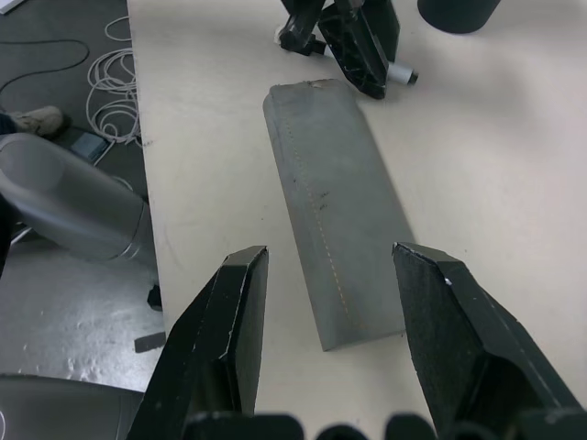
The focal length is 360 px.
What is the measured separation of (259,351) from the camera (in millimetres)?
85

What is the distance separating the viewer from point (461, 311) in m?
0.067

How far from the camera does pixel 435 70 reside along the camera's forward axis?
0.856 feet

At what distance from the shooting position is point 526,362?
0.060 metres

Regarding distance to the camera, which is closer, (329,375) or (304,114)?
(329,375)

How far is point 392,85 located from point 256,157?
0.112 m

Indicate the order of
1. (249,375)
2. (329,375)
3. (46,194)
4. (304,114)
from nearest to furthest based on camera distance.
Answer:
1. (249,375)
2. (329,375)
3. (304,114)
4. (46,194)

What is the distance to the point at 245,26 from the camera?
265mm

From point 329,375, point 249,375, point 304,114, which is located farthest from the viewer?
point 304,114

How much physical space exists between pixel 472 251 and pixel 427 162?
2.42 inches

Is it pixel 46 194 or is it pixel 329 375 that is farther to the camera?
pixel 46 194

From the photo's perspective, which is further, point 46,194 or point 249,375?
point 46,194

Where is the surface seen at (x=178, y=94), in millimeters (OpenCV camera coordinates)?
(-73, -83, 238)

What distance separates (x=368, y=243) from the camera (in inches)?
7.39

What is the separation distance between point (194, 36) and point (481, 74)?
211 mm

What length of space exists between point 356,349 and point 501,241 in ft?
0.353

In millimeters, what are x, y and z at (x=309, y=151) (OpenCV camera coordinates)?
(12, -40, 212)

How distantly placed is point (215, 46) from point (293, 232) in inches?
6.02

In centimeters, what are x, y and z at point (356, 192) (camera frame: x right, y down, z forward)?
(3.8, -1.5, 20.2)

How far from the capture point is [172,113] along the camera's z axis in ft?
0.760

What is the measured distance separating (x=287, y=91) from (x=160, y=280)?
0.139 metres

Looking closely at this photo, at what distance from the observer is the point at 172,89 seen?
240 mm

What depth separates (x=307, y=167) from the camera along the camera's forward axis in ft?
0.682
